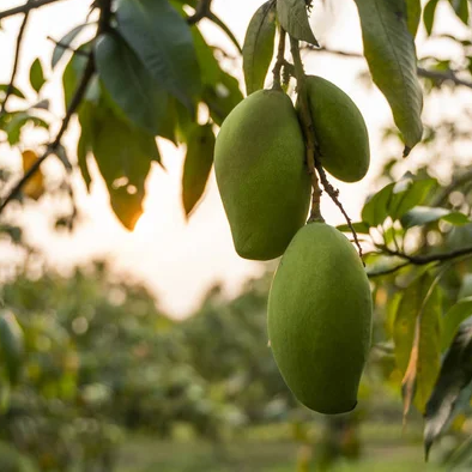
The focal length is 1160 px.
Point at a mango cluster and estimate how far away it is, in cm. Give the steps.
Location: (306, 250)
Endpoints: (274, 90), (332, 413)
Size in the image = √((332 - 274)² + (413 - 90)²) = 328 px
Physical size ≈ 19.9 cm
Depth = focal length × physical size / size in the image = 1160 × 19.9 / 328 = 70.4 cm
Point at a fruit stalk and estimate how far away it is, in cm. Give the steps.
Location: (307, 132)
Endpoints: (292, 38), (316, 221)
Size in the image = √((316 - 292)² + (221 - 38)²) = 185 px
Physical size ≈ 11.6 cm
Depth = focal length × physical size / size in the image = 1160 × 11.6 / 185 = 72.7 cm
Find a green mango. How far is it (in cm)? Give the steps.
Location: (320, 319)
Endpoints: (318, 223), (325, 412)
Size in the image = √((325 - 318)² + (412 - 223)²) = 189 px
Physical size ≈ 11.1 cm
Depth = focal length × physical size / size in the image = 1160 × 11.1 / 189 = 68.1 cm
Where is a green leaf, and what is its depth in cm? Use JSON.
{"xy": [464, 364], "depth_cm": 98.0}
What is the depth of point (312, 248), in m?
0.686
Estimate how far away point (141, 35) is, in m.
0.967
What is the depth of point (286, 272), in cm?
69.6
